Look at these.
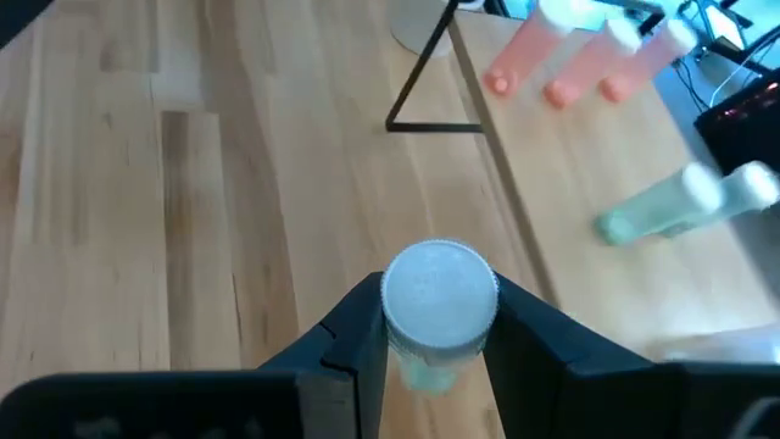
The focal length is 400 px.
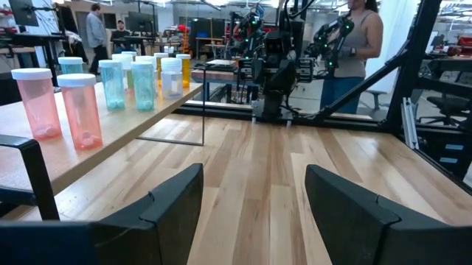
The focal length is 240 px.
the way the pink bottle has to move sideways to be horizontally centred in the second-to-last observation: left.
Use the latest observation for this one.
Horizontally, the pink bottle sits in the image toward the left.
